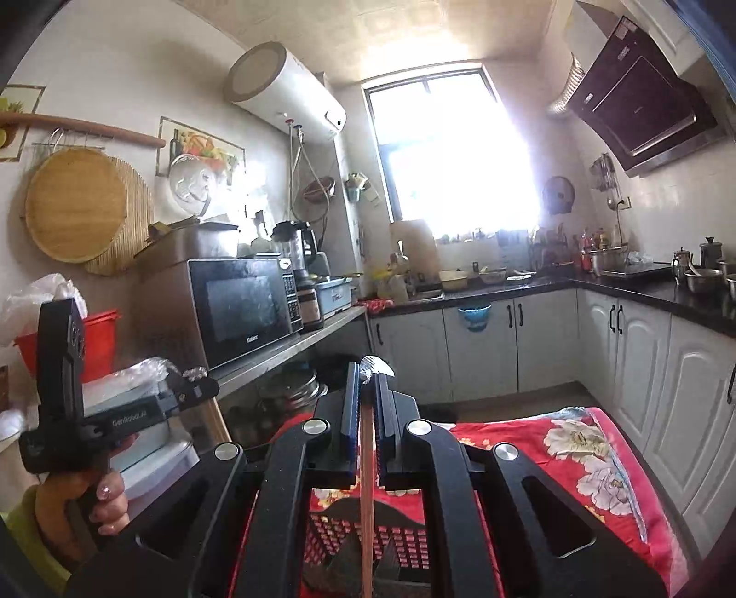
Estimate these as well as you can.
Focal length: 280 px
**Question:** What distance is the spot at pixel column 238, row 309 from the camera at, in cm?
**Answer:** It's roughly 69.3cm from the lens.

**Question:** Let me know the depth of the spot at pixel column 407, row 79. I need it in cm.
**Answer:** 196.1cm or so.

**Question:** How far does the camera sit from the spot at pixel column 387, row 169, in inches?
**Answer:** It's roughly 84.8in from the lens.

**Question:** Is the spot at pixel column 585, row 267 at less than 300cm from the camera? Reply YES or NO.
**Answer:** YES

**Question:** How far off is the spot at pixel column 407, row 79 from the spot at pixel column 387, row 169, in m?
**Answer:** Close to 0.974m.

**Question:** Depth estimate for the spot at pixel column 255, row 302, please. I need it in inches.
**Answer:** About 30.2in from the camera.

